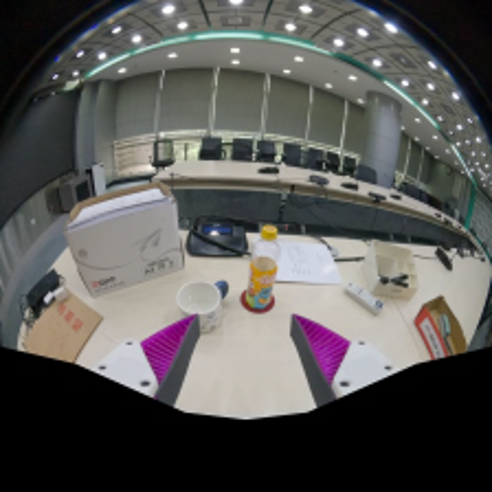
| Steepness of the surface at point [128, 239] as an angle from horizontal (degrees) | 90 |
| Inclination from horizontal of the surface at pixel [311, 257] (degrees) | 2 |
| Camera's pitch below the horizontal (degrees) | 33 |
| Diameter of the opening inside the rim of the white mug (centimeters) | 8.6 |
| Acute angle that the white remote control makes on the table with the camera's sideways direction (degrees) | 53 |
